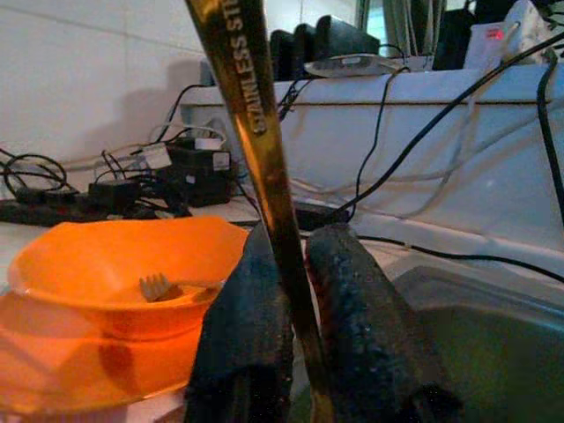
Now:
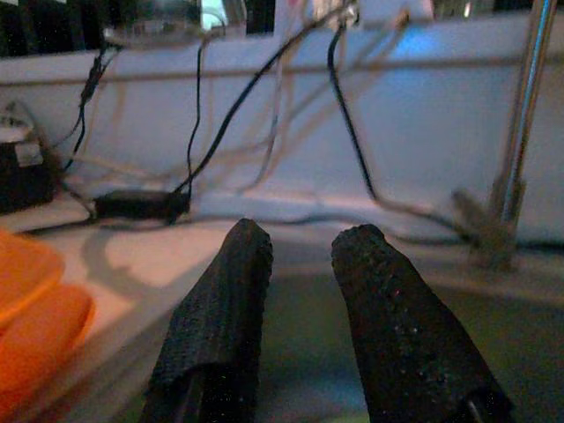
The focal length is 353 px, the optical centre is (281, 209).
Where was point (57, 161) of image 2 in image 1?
[238, 170]
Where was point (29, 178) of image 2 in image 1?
[218, 181]
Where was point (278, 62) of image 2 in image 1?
[471, 94]
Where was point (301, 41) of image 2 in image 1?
[501, 75]
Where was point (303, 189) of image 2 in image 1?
[475, 224]
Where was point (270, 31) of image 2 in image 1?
[461, 64]
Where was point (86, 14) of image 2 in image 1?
[283, 49]
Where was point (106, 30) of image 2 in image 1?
[306, 62]
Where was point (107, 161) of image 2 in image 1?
hidden
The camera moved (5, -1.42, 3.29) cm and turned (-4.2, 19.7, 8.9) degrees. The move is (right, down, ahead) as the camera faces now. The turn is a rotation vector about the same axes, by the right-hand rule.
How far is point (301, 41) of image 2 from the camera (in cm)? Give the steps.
Same point in image 1: (501, 75)
Lens distortion: small
Without the rotation = (501, 75) rotated by (4.2, -19.7, -8.9) degrees = (340, 43)
Shift in x = 340 − 301 = 39 px
Pixels from centre = 340 − 281 = 59 px
Depth = (focal length × move right − pixels from centre × move ahead) ÷ shift = (353 × 5 − 59 × 3.29) ÷ 39 = (1765 − 194.11) ÷ 39 = 1570.89 ÷ 39 = 40.3 cm
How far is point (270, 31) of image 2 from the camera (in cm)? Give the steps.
Same point in image 1: (461, 64)
Lens distortion: small
Without the rotation = (461, 64) rotated by (4.2, -19.7, -8.9) degrees = (306, 32)
Shift in x = 306 − 270 = 36 px
Pixels from centre = 306 − 281 = 25 px
Depth = (focal length × move right − pixels from centre × move ahead) ÷ shift = (353 × 5 − 25 × 3.29) ÷ 36 = (1765 − 82.25) ÷ 36 = 1682.75 ÷ 36 = 46.7 cm
